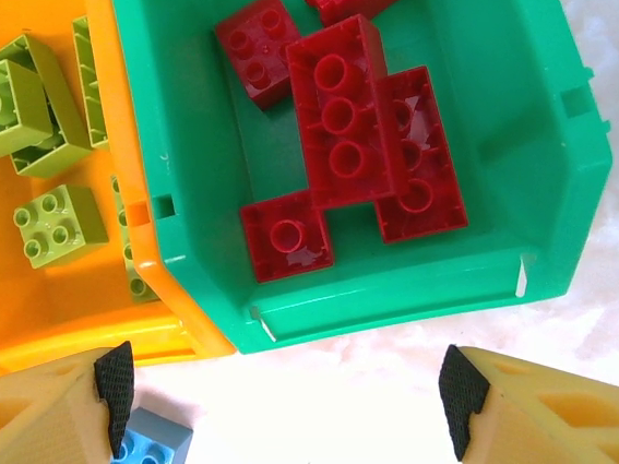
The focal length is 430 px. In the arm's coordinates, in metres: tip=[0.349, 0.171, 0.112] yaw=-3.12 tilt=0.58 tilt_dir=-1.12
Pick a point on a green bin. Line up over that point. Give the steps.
Green bin: at (545, 158)
Spot straight below the gripper: (329, 318)
Gap right in the image ≈ 0.063 m
Gap up in the image ≈ 0.049 m
Image right, in the arm's axes = (cos(yaw), sin(yaw)) = (cos(-3.12), sin(-3.12)) = (-1.000, -0.022)
Image up, in the arm's axes = (-sin(yaw), cos(yaw)) = (0.022, -1.000)
Move = gap right × image right + gap up × image up = 0.063 × (-1.000, -0.022) + 0.049 × (0.022, -1.000) = (-0.062, -0.050) m
Target = tip + move = (0.349, 0.171) + (-0.062, -0.050) = (0.287, 0.121) m
Length of the move = √((-0.062)² + (-0.050)²) = 0.080 m
Lined up before the move (within 0.02 m)? 0.080 ≥ 0.02, so no
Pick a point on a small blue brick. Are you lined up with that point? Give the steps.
Small blue brick: at (157, 448)
Spot straight below the gripper: (329, 318)
Gap right in the image ≈ -0.080 m
Gap up in the image ≈ -0.065 m
Image right, in the arm's axes = (cos(yaw), sin(yaw)) = (cos(-3.12), sin(-3.12)) = (-1.000, -0.022)
Image up, in the arm's axes = (-sin(yaw), cos(yaw)) = (0.022, -1.000)
Move = gap right × image right + gap up × image up = -0.080 × (-1.000, -0.022) + (-0.065) × (0.022, -1.000) = (0.079, 0.067) m
Target = tip + move = (0.349, 0.171) + (0.079, 0.067) = (0.428, 0.238) m
Length of the move = √(0.079² + 0.067²) = 0.104 m
Lined up (within 0.02 m)? 0.104 ≥ 0.02, so no
